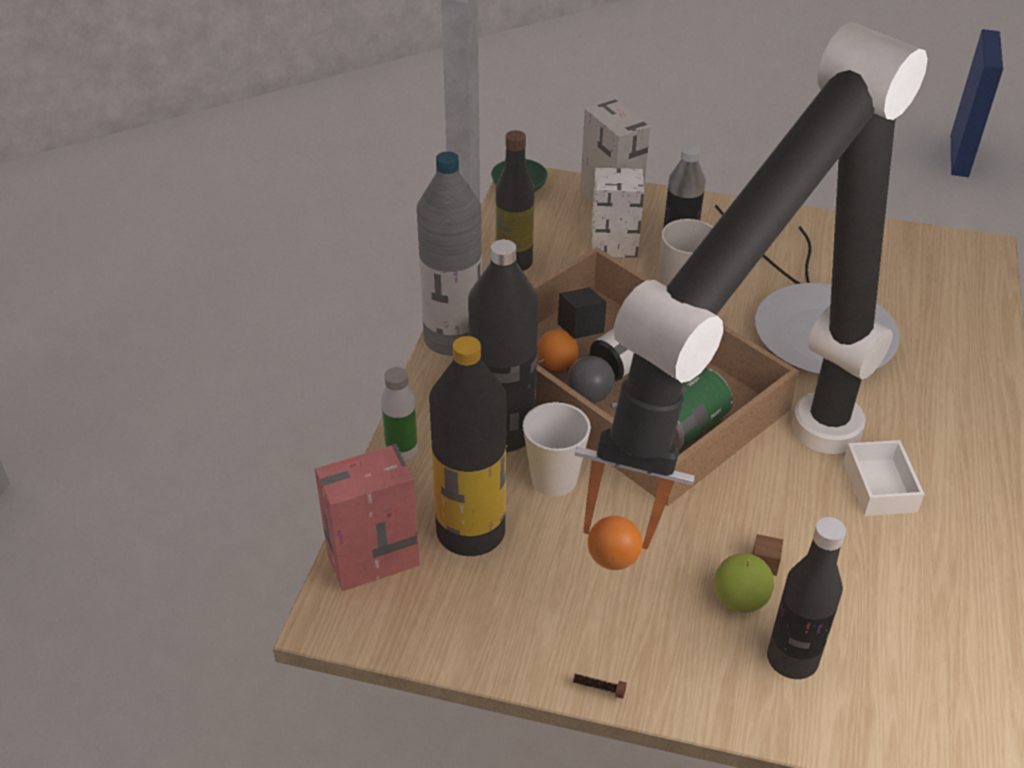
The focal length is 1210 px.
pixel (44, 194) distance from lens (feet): 11.6
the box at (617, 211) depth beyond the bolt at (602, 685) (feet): 1.7
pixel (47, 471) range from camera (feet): 9.0
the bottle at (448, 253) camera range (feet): 5.4
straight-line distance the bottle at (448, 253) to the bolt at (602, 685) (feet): 2.0
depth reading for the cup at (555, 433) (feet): 5.2
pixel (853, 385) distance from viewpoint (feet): 5.1
